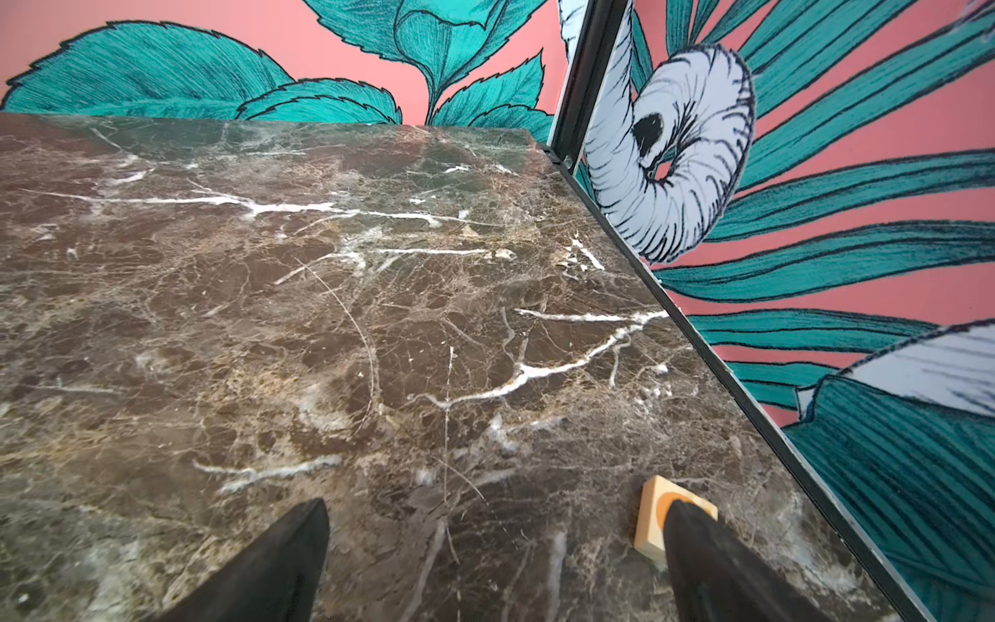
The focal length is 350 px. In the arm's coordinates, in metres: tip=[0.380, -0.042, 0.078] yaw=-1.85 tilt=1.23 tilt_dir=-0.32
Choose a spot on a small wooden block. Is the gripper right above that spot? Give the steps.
Small wooden block: at (661, 491)
Going straight down, the gripper lands at: (467, 575)
Gap right in the picture ≈ 0.087 m
Gap up in the picture ≈ 0.030 m
Picture right, in the arm's axes = (cos(yaw), sin(yaw)) = (cos(-1.85), sin(-1.85)) = (-0.276, -0.961)
Picture up, in the arm's axes = (-sin(yaw), cos(yaw)) = (0.961, -0.276)
Move = gap right * picture right + gap up * picture up = 0.087 * (-0.276, -0.961) + 0.030 * (0.961, -0.276) = (0.005, -0.092) m
Goal = tip + move = (0.380, -0.042) + (0.005, -0.092) = (0.385, -0.134) m
Distance to move = sqrt(0.005^2 + (-0.092)^2) = 0.092 m
Lined up (within 0.02 m)? 0.092 >= 0.02, so no
